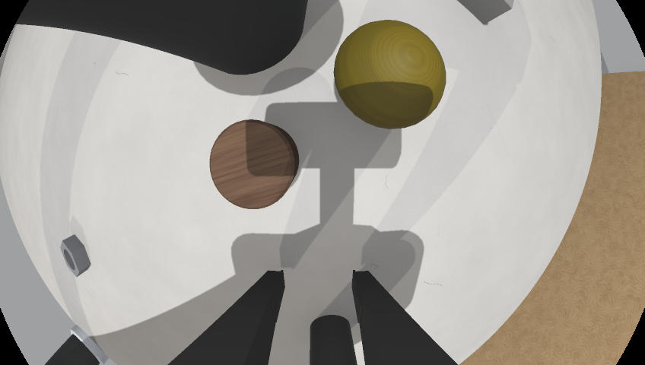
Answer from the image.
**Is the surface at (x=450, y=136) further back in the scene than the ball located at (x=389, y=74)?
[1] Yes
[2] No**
1

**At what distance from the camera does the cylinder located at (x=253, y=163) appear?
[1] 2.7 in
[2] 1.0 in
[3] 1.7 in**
1

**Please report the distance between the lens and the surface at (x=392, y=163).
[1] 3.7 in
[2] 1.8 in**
1

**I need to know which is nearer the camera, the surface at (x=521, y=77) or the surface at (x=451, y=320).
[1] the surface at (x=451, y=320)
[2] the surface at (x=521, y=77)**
2

